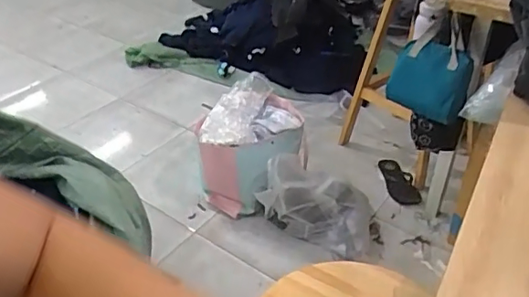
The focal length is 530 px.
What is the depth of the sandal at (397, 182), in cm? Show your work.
Opposite edges: (387, 159), (409, 205)
Physical size ≈ 17.8 cm
Size in pixels = √((409 − 387)² + (205 − 159)²) = 51 px
Depth = focal length × physical size ÷ size in pixels = 530 × 17.8 ÷ 51 = 185.0 cm
